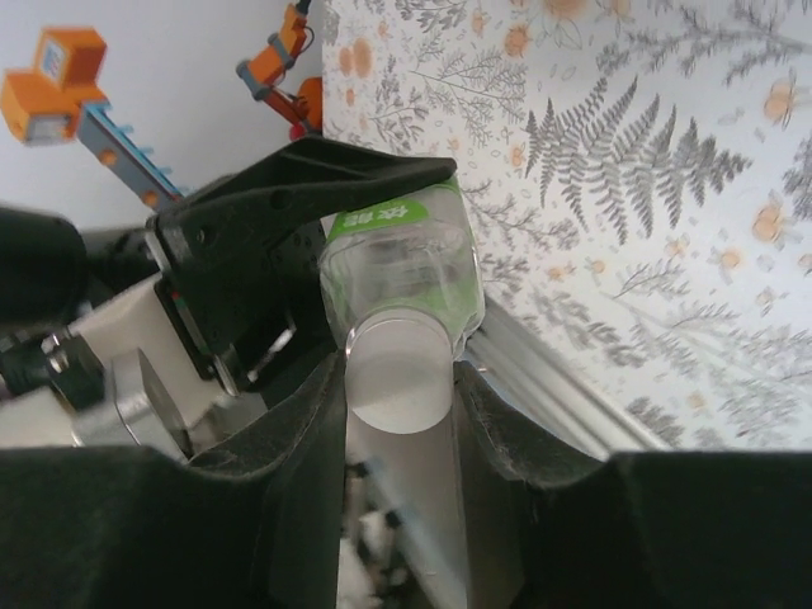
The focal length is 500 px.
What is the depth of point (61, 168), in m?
0.587
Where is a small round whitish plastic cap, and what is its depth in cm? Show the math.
Pixel: (399, 379)
Edge pixels: (399, 310), (399, 433)
Size in pixels = 433 - 310 = 123 px
Real size ~ 3.5 cm
Distance = focal length * real size / size in pixels = 500 * 3.5 / 123 = 14.2 cm
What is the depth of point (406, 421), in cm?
14.3
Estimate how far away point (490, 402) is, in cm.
10.4
